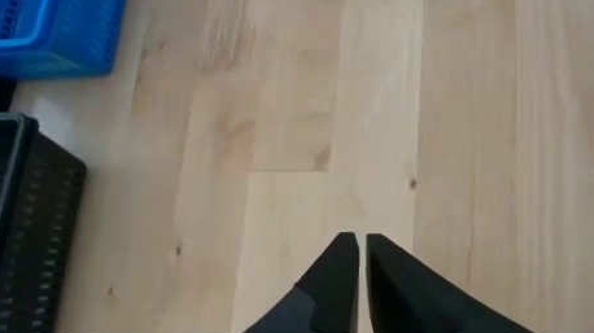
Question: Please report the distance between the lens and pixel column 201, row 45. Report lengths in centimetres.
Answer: 28.2 centimetres.

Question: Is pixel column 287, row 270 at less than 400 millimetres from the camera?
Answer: Yes.

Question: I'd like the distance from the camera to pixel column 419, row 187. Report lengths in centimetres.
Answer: 20.9 centimetres.

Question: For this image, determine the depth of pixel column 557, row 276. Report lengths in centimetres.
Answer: 17.8 centimetres.

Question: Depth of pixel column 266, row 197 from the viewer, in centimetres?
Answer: 23.7 centimetres.

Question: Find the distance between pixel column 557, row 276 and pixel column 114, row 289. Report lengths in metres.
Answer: 0.239 metres.

